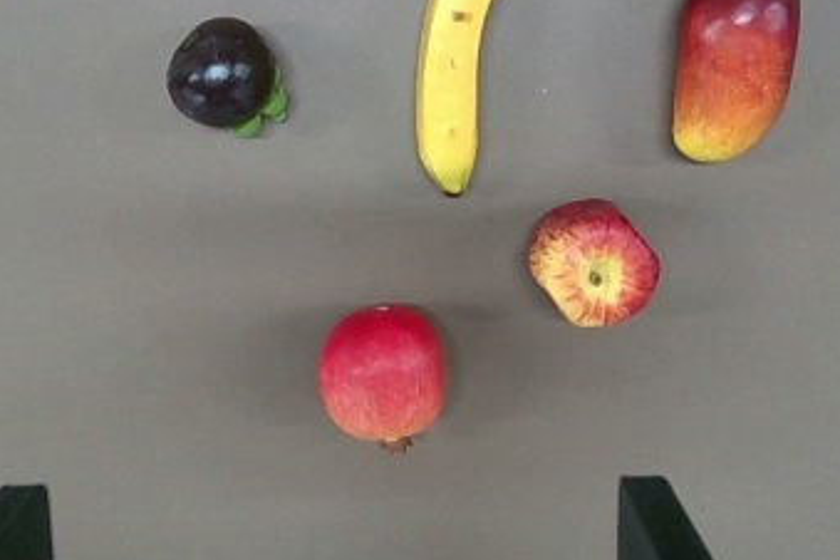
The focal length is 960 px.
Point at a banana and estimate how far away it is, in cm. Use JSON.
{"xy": [462, 28], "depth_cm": 52.9}
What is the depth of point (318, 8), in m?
0.568
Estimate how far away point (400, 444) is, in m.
0.568
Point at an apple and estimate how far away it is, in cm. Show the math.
Pixel: (593, 263)
Edge pixels: (550, 214), (635, 313)
Size in pixels = √((635 − 550)² + (313 − 214)²) = 130 px
True size ≈ 7.2 cm
Depth = focal length × true size / size in pixels = 960 × 7.2 / 130 = 53.2 cm
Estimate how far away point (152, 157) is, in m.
0.588
